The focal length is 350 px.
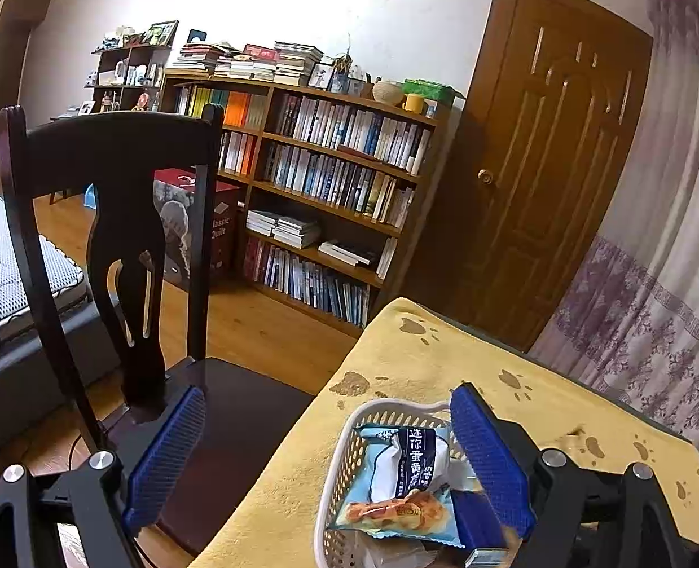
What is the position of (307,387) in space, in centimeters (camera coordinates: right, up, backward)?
(-16.9, -42.2, -136.4)

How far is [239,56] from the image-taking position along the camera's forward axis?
4.783 ft

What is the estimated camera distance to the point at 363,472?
0.672 ft

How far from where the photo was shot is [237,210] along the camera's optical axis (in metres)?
1.729

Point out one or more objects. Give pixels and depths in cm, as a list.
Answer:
- brown door [554, 168]: 138.3 cm
- bookshelf [323, 185]: 163.4 cm
- light blue packet [402, 484]: 18.8 cm
- yellow paw-print tablecloth [442, 366]: 42.5 cm
- dark wooden chair [114, 242]: 43.4 cm

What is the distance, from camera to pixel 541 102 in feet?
4.242

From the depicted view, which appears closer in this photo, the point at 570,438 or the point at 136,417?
the point at 570,438

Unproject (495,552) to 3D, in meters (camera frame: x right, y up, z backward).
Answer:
(0.092, -0.158, -0.148)

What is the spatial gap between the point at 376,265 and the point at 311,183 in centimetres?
51.7

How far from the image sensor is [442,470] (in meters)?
0.194

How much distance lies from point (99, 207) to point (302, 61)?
4.443 ft

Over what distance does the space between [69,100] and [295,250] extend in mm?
2996

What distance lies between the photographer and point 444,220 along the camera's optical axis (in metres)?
1.660

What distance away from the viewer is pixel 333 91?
1434mm

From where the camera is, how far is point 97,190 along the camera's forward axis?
14.89 inches

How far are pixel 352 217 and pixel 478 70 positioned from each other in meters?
0.959

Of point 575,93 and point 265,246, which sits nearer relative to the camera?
point 575,93

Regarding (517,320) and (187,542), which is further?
(517,320)
